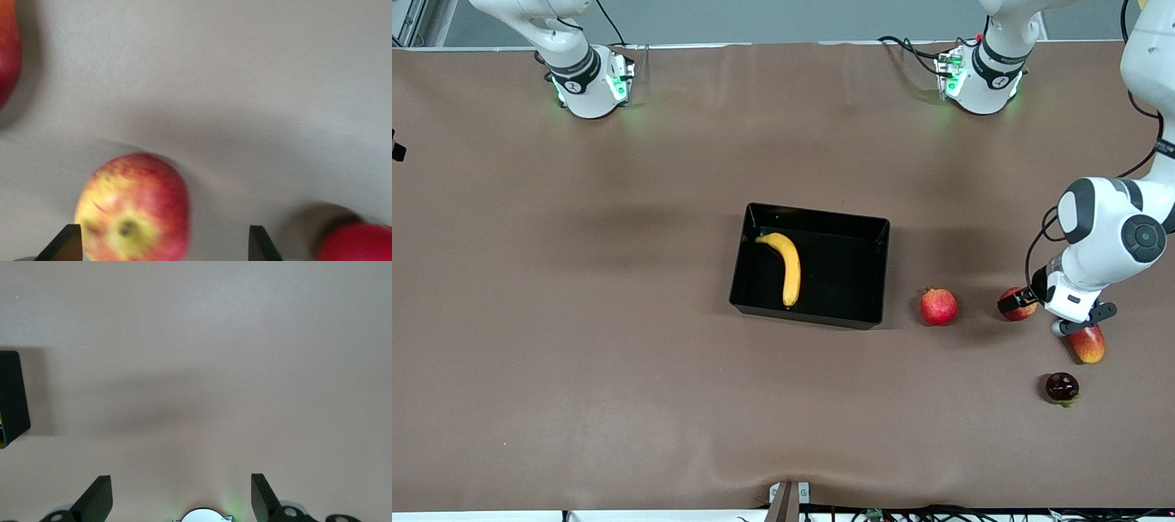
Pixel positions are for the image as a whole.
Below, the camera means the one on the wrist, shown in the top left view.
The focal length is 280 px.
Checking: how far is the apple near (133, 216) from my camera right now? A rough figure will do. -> 150 mm
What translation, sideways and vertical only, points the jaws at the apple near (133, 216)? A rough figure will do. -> 16 mm to the left; 20 mm up
